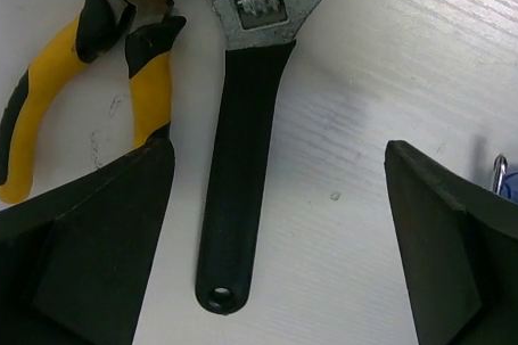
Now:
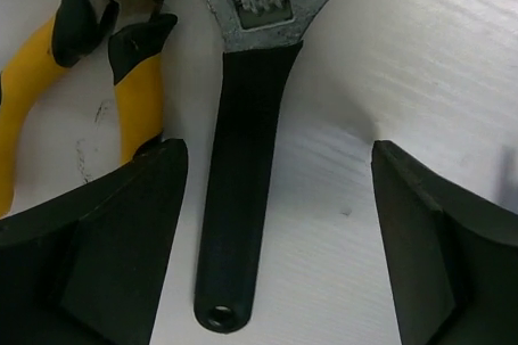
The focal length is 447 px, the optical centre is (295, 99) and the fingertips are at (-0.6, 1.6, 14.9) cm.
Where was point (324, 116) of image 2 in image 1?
[316, 108]
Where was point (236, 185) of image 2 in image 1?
[236, 169]
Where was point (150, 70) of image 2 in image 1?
[162, 65]
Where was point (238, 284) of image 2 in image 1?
[237, 266]
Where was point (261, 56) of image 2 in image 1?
[259, 53]
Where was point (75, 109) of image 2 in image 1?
[94, 101]
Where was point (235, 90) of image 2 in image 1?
[235, 84]
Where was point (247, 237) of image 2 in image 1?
[246, 220]
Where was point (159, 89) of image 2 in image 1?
[169, 83]
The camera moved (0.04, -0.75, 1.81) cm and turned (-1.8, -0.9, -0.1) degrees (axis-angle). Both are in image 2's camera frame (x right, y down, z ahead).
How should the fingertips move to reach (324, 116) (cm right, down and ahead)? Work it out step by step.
Same point in image 1: (316, 108)
Lens distortion: small
Corrected for the turn = (316, 108) rotated by (1.8, 0.9, 0.1) degrees = (323, 94)
Disparity in y = 94 - 116 = -22 px
Pixels from centre = 94 - 99 = -5 px
Depth = (focal length * move down - pixels from centre * move ahead) / disparity = (447 * (-0.75) - (-5) * 1.81) / (-22) = (-335.25 - (-9.05)) / (-22) = -326.2 / (-22) = 14.8 cm
Right of the camera = (x - centre x) * depth / focal length = (324 - 295) * 14.8 / 447 = 1.0 cm
Down from the camera = (y - centre y) * depth / focal length = (116 - 99) * 14.8 / 447 = 0.6 cm
Offset = (right, down, depth) - fingertips = (1.0, 0.6, 14.8) - (-0.6, 1.6, 14.9) = (1.6, -1.0, -0.1) cm
Is that point where the fingertips would close? maybe
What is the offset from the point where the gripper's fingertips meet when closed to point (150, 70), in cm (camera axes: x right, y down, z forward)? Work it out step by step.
Same point in image 1: (162, 65)
Lens distortion: small
Corrected for the turn = (162, 65) rotated by (1.8, 0.9, 0.1) degrees = (169, 51)
Disparity in x = 169 - 150 = 19 px
Pixels from centre = 169 - 295 = -126 px
Depth = (focal length * move right - pixels from centre * move ahead) / disparity = (447 * 0.04 - (-126) * 1.81) / 19 = (17.88 - (-228.06)) / 19 = 245.94 / 19 = 12.9 cm
Right of the camera = (x - centre x) * depth / focal length = (150 - 295) * 12.9 / 447 = -4.2 cm
Down from the camera = (y - centre y) * depth / focal length = (70 - 99) * 12.9 / 447 = -0.8 cm
Offset = (right, down, depth) - fingertips = (-4.2, -0.8, 12.9) - (-0.6, 1.6, 14.9) = (-3.6, -2.4, -2.0) cm
Is that point where the fingertips would close? no
